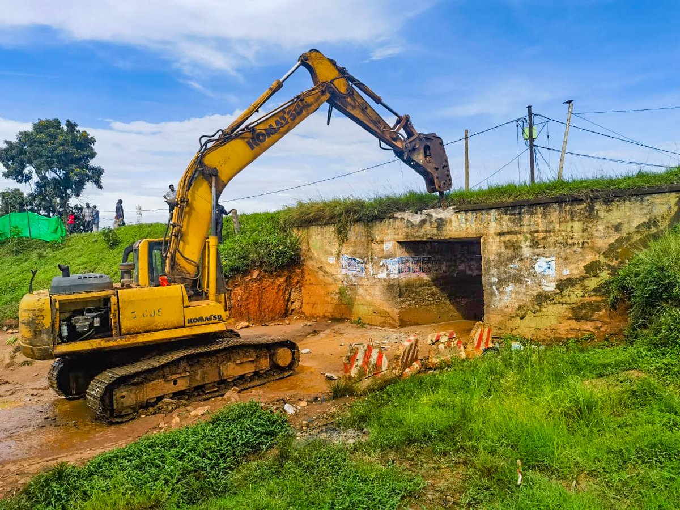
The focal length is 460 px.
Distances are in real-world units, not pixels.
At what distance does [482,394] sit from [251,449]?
9.32ft

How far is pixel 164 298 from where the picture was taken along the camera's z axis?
6.90 metres

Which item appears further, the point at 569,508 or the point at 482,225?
the point at 482,225

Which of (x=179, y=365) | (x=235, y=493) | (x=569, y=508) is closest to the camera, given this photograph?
(x=569, y=508)

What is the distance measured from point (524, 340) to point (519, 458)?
5.35 metres

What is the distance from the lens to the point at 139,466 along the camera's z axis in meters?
4.49

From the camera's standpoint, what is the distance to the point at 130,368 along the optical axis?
260 inches

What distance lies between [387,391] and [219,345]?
2756 millimetres

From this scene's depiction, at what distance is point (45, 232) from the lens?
20.6m

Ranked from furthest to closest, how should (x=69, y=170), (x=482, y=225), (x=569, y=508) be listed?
(x=69, y=170) → (x=482, y=225) → (x=569, y=508)

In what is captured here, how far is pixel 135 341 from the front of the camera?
665 cm

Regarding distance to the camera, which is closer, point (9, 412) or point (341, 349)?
point (9, 412)

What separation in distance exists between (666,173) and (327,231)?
26.2ft

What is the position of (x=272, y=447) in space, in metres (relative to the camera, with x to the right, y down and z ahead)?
(-0.74, 2.11, 5.07)

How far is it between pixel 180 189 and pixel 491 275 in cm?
637

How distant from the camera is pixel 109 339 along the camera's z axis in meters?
6.49

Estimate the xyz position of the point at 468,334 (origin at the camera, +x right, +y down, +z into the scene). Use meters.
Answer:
(3.03, 1.87, 10.87)

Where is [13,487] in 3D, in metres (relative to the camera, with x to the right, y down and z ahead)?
(-3.17, 2.26, 4.49)

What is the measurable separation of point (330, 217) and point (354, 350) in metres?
6.26

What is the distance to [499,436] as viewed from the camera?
4578mm

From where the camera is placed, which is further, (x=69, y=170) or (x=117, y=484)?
(x=69, y=170)

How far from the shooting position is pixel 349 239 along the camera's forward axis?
12.7 metres

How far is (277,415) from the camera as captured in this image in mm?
5699
